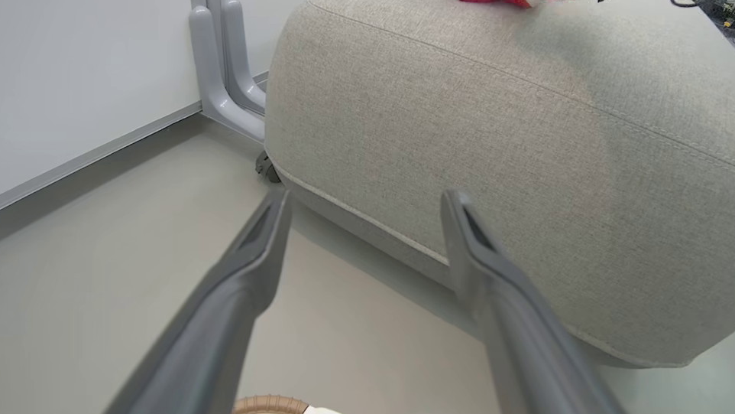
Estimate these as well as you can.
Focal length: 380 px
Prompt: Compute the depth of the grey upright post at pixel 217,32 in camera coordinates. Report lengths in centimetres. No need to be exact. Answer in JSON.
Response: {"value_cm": 60}

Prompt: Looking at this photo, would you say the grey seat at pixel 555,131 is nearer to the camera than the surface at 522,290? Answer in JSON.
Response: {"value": false}

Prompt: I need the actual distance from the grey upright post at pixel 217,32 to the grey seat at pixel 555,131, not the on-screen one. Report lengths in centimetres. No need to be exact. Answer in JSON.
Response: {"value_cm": 55}

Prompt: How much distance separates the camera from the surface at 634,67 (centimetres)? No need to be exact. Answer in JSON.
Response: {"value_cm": 32}

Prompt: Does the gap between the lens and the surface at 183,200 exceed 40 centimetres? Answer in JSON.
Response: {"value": true}

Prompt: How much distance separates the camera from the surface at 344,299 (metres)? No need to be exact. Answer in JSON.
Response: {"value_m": 0.51}

